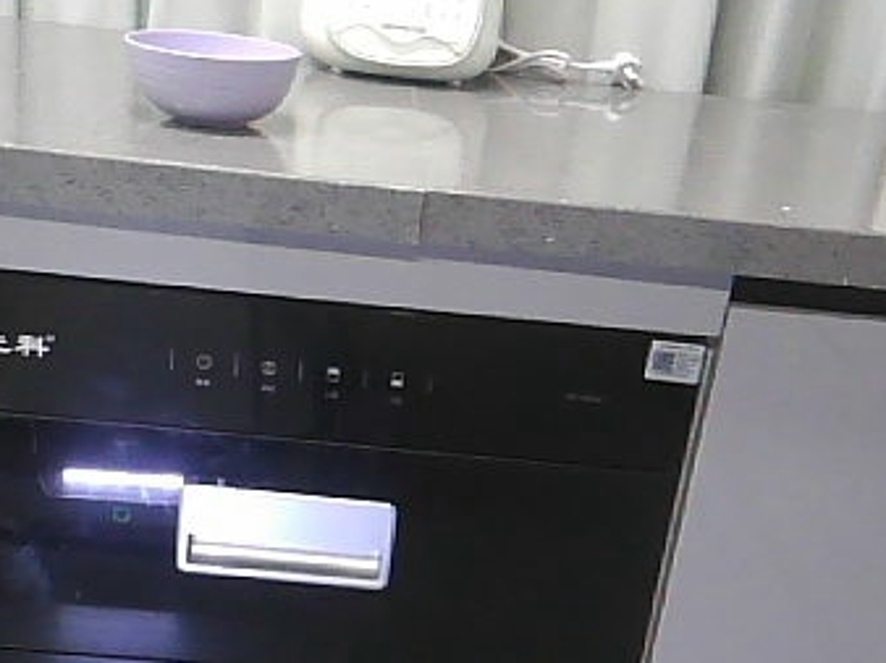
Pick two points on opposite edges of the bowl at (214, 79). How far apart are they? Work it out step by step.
True size: about 11.7 cm
Opposite edges: (134, 71), (290, 87)
Apparent size = sqrt((290 - 134)^2 + (87 - 71)^2) = 157 px
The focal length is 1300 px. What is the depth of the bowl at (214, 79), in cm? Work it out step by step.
Distance = focal length * true size / apparent size = 1300 * 11.7 / 157 = 96.9 cm
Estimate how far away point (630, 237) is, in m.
0.91
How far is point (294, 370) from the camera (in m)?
0.96
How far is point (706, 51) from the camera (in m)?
1.48
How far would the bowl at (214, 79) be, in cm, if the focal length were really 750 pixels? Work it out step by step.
Distance = focal length * true size / apparent size = 750 * 11.7 / 157 = 55.9 cm
